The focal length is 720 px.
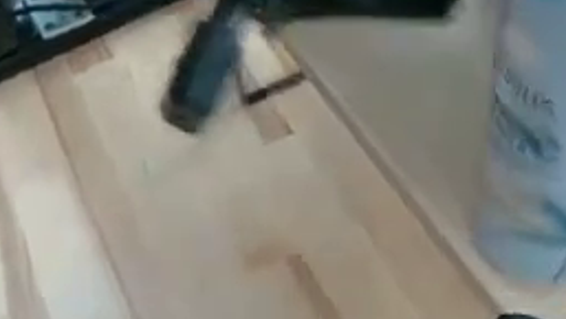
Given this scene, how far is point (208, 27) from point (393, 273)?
0.252 meters

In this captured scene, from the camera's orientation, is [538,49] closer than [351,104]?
Yes

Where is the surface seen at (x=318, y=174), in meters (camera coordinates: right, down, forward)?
(0.024, 0.012, 0.529)

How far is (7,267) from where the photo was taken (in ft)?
1.662

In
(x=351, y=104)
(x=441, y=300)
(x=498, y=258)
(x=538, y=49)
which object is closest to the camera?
(x=538, y=49)

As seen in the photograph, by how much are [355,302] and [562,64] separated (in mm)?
279

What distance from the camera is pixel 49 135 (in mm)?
589

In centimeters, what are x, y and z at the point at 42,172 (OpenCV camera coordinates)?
(-19.5, 1.0, 56.4)

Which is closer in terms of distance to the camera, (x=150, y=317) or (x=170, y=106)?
(x=170, y=106)

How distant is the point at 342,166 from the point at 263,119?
0.079m

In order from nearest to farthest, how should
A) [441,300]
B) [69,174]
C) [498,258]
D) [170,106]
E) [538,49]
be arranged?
1. [538,49]
2. [170,106]
3. [498,258]
4. [441,300]
5. [69,174]

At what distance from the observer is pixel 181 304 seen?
0.471 metres

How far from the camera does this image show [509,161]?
25.2 centimetres

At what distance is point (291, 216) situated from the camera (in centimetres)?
50.7

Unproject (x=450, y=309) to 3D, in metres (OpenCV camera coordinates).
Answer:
(0.101, 0.093, 0.449)

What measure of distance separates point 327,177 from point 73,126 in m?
0.221

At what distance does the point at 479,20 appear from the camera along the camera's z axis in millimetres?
393

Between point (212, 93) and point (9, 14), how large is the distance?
0.422 metres

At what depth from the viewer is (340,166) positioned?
531mm

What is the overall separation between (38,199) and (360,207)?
9.73 inches

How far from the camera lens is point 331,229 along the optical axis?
0.496 meters

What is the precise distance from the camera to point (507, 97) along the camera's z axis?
23.7 cm

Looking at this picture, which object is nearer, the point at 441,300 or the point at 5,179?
the point at 441,300
